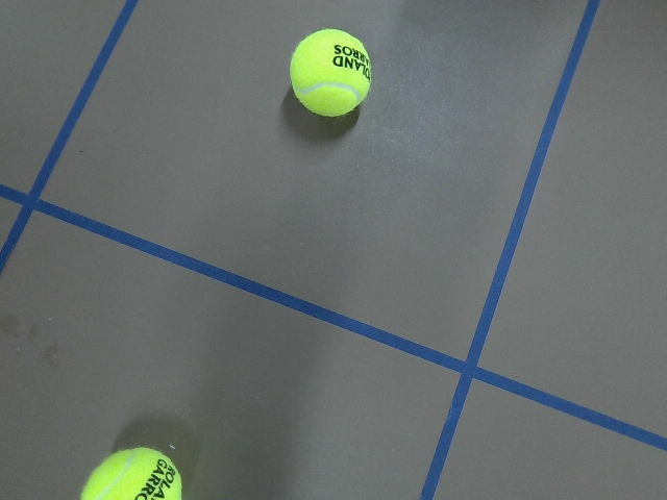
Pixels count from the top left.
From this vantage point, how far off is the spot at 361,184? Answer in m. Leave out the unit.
0.425
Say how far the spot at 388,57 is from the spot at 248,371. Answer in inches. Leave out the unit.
12.0
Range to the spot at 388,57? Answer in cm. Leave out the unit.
44.2
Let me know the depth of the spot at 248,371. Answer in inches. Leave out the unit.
15.7
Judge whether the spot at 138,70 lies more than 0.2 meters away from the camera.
yes
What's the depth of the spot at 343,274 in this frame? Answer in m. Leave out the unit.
0.413
